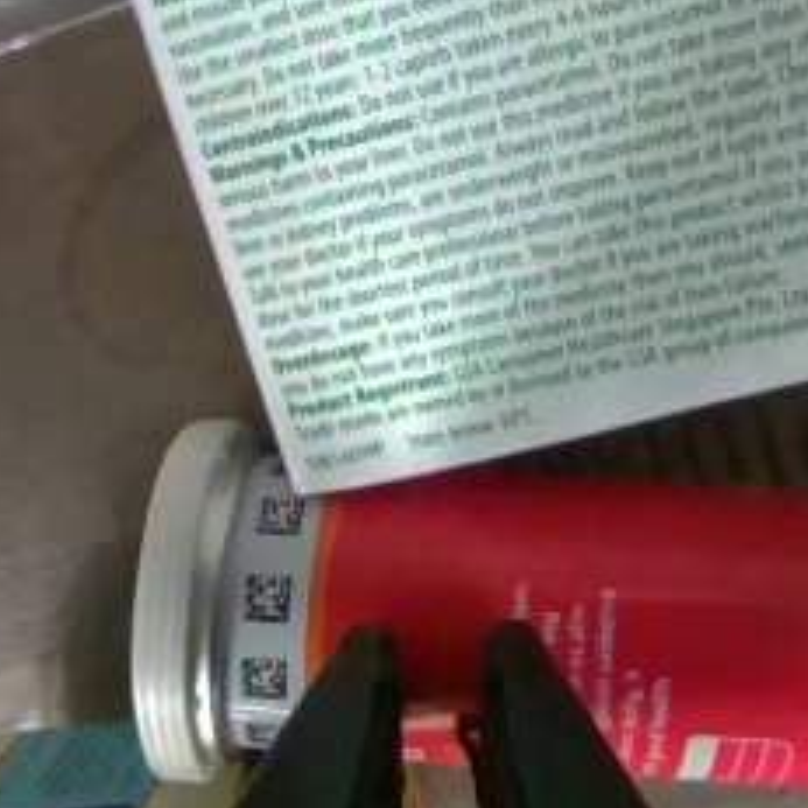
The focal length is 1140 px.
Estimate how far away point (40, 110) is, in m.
0.125
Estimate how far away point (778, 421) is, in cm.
12.5
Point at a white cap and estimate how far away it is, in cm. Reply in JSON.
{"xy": [211, 452], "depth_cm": 10.4}
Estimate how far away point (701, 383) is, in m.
0.092
